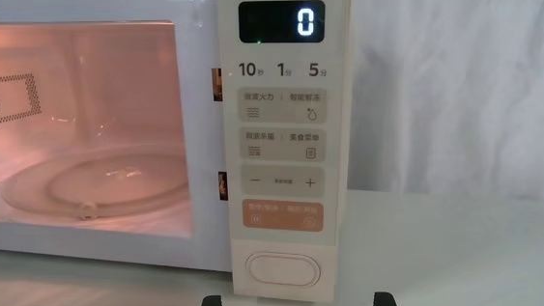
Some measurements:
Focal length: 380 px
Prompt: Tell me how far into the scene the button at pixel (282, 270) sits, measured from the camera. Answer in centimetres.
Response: 29.2 centimetres

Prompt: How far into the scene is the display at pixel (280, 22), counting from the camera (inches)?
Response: 9.0 inches

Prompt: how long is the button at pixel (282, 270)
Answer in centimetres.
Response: 5.7 centimetres

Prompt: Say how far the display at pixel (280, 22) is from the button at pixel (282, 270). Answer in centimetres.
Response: 17.6 centimetres

